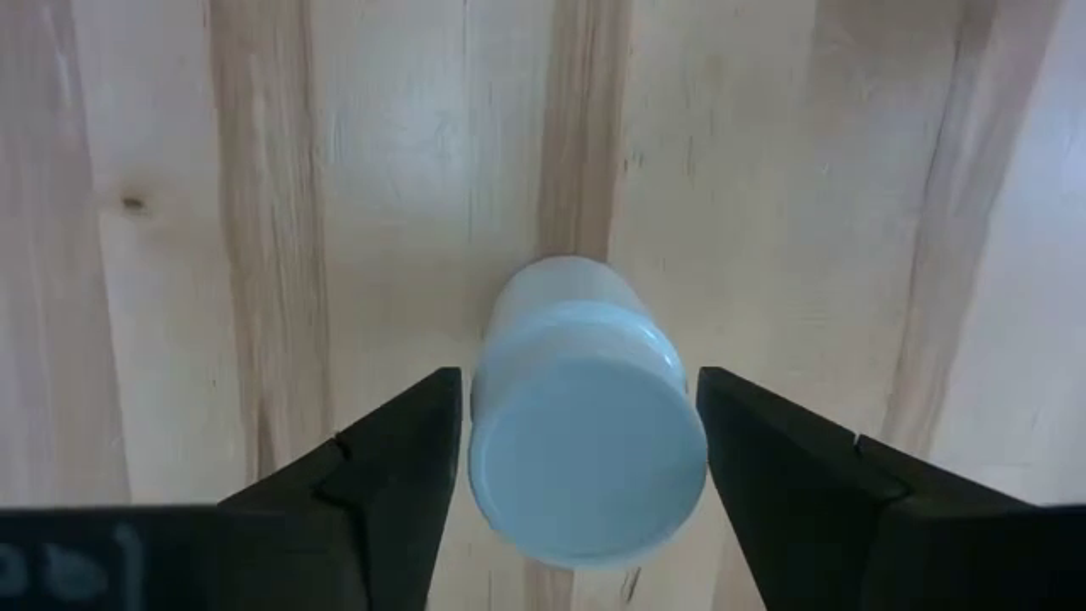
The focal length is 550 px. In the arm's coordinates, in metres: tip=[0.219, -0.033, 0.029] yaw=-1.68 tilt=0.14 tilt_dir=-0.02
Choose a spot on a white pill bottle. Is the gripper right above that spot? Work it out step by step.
White pill bottle: at (584, 423)
Where the gripper would land: (593, 400)
Offset right in the image ≈ -0.004 m
Offset up in the image ≈ 0.008 m (measured parallel to the ground, though from here the point appears below the landing spot)
Image right, in the arm's axes = (cos(yaw), sin(yaw)) = (cos(-1.68), sin(-1.68)) = (-0.109, -0.994)
Image up, in the arm's axes = (-sin(yaw), cos(yaw)) = (0.994, -0.109)
Move = offset right * image right + offset up * image up = -0.004 * (-0.109, -0.994) + 0.008 * (0.994, -0.109) = (0.008, 0.003) m
Target = tip + move = (0.219, -0.033) + (0.008, 0.003) = (0.227, -0.030) m
Distance to move = sqrt(0.008^2 + 0.003^2) = 0.009 m
Lined up (within 0.02 m)? 0.009 < 0.02, so yes
